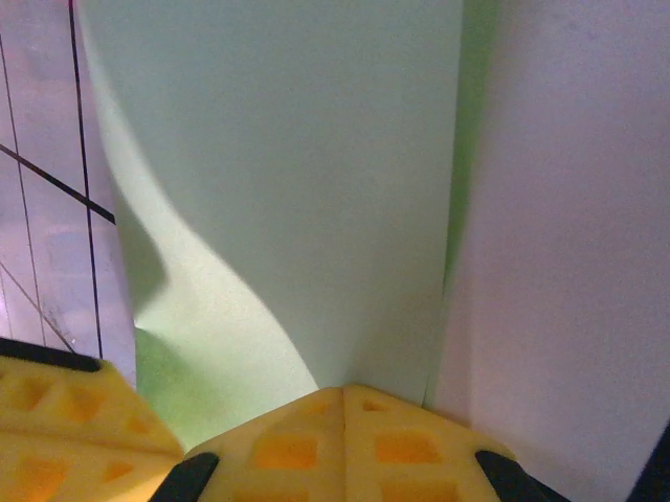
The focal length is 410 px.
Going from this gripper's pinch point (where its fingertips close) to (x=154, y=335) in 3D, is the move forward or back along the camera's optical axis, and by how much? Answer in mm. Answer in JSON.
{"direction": "forward", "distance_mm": 62}

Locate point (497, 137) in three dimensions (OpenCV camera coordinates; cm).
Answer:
(2.4, -1.8, 6.2)

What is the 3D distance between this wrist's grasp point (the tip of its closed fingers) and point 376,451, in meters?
0.03

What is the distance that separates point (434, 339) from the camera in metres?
0.08

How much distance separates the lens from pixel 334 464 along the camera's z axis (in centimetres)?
6.0

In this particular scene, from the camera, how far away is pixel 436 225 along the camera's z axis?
7.1cm

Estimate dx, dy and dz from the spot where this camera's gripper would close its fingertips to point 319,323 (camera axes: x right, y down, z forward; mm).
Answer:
(-5, -19, 2)

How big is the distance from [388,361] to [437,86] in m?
0.05

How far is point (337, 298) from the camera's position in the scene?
0.09 m

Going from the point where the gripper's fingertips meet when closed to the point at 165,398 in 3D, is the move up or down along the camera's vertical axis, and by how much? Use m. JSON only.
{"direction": "down", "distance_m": 0.020}

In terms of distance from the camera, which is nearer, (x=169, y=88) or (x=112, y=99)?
(x=169, y=88)

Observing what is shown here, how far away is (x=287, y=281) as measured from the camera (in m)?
0.10

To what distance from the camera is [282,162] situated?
3.61 inches

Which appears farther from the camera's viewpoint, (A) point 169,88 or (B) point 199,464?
(A) point 169,88

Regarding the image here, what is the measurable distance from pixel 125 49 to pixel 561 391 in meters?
0.15

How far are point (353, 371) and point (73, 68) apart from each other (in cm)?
15.9

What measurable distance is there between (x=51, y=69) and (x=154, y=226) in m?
0.10

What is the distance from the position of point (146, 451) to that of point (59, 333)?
0.20 metres

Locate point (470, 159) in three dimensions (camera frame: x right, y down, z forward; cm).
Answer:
(2.1, -1.5, 6.5)

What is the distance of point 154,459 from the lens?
9.1 cm

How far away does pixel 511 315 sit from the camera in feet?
0.22

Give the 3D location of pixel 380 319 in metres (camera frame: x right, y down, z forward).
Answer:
(0.009, 0.013, 0.083)

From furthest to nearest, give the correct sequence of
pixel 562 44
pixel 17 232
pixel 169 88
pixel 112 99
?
pixel 17 232, pixel 112 99, pixel 169 88, pixel 562 44

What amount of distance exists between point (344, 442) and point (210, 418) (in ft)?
0.28

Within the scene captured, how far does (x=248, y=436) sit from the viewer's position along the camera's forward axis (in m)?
0.07

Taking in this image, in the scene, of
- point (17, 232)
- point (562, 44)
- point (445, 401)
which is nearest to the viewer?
point (562, 44)

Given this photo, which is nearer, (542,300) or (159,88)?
(542,300)
